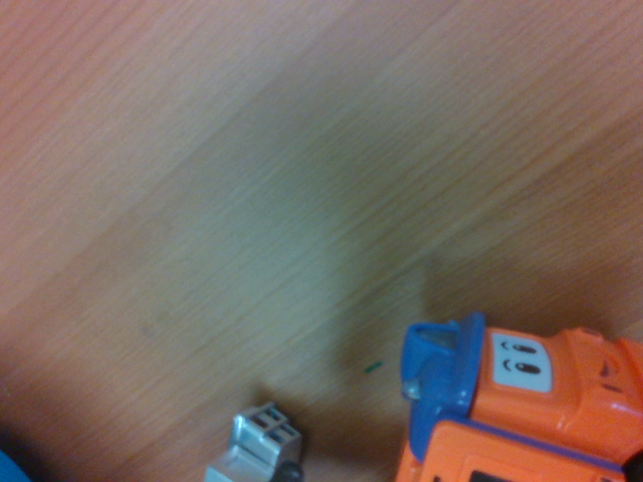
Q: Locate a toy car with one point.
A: [522, 401]
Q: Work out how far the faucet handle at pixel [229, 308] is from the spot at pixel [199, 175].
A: I'd need a view that shows the faucet handle, and this one doesn't.
